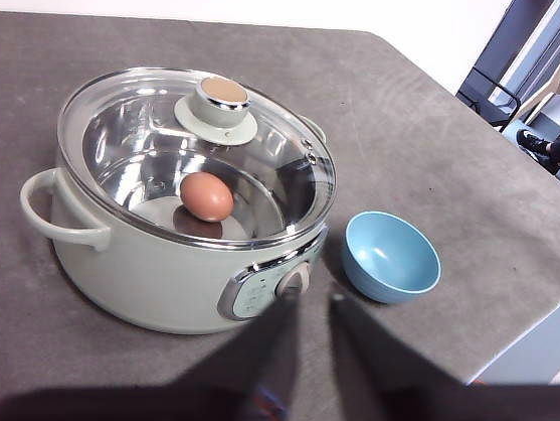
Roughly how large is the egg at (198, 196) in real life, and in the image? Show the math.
Physical size ≈ 5.0 cm
Edges: (180, 196), (232, 196)
Size in pixels = 232 - 180 = 52 px
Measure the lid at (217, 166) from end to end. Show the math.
Physical size ≈ 23.4 cm
Edges: (63, 111), (329, 206)
Size in pixels = √((329 - 63)² + (206 - 111)²) = 282 px
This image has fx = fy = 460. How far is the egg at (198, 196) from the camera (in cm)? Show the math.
Distance = focal length × physical size / size in pixels = 460 × 5.0 / 52 = 44.2 cm
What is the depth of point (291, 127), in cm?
49.1
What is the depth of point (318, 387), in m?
0.427
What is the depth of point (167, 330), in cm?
38.8
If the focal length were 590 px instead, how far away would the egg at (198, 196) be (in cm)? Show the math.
Distance = focal length × physical size / size in pixels = 590 × 5.0 / 52 = 56.7 cm
